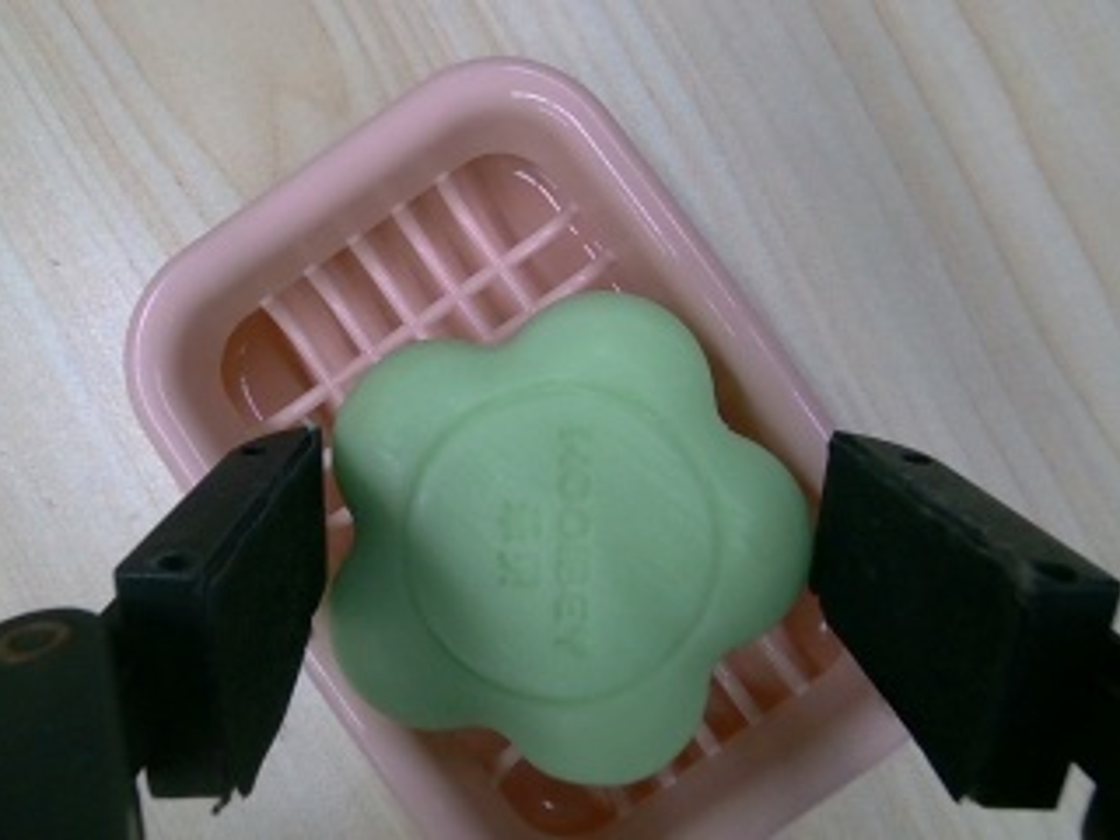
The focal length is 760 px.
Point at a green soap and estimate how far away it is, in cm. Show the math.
Pixel: (582, 551)
Opposite edges: (572, 299), (572, 778)
Size in pixels = 778 - 299 = 479 px
True size ≈ 6.1 cm
Depth = focal length · true size / size in pixels = 760 · 6.1 / 479 = 9.7 cm
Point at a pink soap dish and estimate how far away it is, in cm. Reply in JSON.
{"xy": [484, 204], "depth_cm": 13.2}
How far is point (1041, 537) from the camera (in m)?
0.068
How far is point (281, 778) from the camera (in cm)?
14.5
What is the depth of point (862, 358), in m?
0.144
